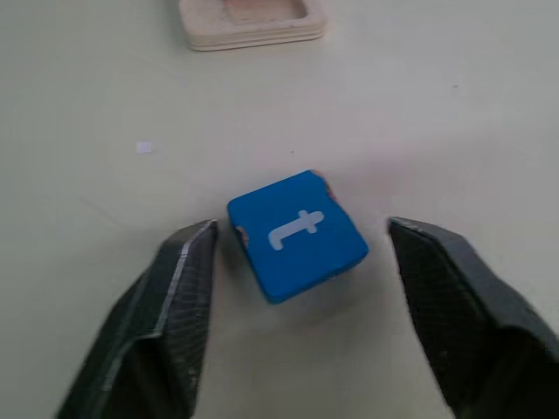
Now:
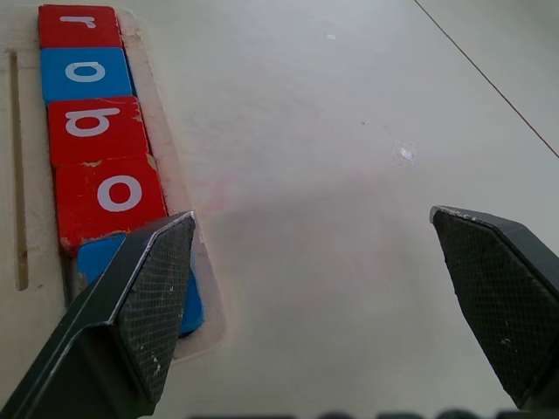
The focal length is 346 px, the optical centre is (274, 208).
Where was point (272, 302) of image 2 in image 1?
[355, 14]
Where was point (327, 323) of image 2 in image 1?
[397, 26]
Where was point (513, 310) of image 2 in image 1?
on the gripper
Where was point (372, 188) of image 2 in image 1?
out of view
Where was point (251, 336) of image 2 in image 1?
[341, 28]
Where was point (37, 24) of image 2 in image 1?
out of view
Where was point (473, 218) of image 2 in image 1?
on the gripper
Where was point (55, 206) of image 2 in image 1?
out of view
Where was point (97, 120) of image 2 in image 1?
out of view
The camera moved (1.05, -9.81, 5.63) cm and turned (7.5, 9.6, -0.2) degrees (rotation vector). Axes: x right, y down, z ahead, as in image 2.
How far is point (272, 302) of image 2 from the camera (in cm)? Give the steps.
Match in image 1: (355, 14)
Lens distortion: small
With the camera's turn undone = (355, 14) rotated by (-7.5, -9.6, 0.2) degrees = (293, 74)
Parallax in y = 74 - 302 = -228 px
Pixels from centre = 74 - 208 = -134 px
Depth = (focal length * move down - pixels from centre * move ahead) / parallax = (346 * (-9.81) - (-134) * 5.63) / (-228) = (-3394.26 - (-754.42)) / (-228) = -2639.84 / (-228) = 11.6 cm
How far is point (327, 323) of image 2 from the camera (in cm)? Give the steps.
Match in image 1: (397, 26)
Lens distortion: small
With the camera's turn undone = (397, 26) rotated by (-7.5, -9.6, 0.2) degrees = (330, 87)
Parallax in y = 87 - 323 = -236 px
Pixels from centre = 87 - 208 = -121 px
Depth = (focal length * move down - pixels from centre * move ahead) / parallax = (346 * (-9.81) - (-121) * 5.63) / (-236) = (-3394.26 - (-681.23)) / (-236) = -2713.03 / (-236) = 11.5 cm
